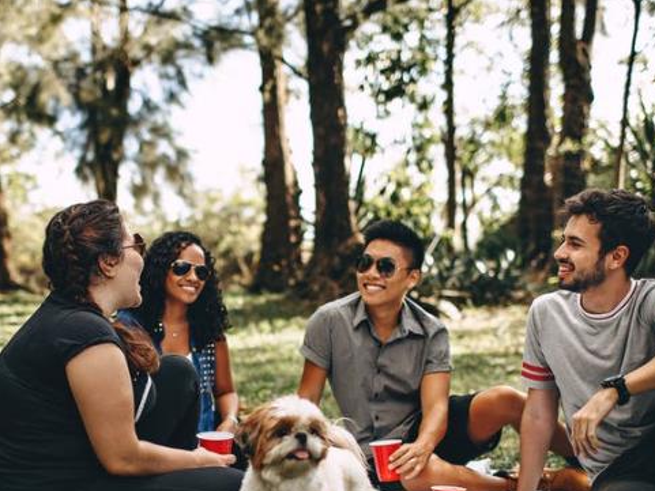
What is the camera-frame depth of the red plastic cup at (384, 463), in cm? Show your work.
Edges: (386, 439), (386, 483)
True size across the line of sight ≈ 22.2 cm
Size in pixels = 483 − 439 = 44 px
Focal length ≈ 820 px
Depth = focal length × true size ÷ size in pixels = 820 × 22.2 ÷ 44 = 413.7 cm
